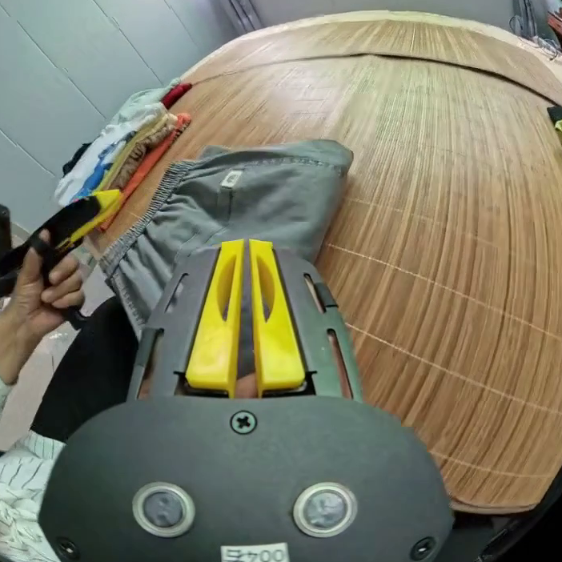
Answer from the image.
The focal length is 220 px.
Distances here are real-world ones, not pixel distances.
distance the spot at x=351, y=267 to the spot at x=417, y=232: 8.7 centimetres
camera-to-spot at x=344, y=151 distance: 25.0 centimetres
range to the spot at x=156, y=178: 45.5 centimetres
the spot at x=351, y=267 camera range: 23.6 centimetres
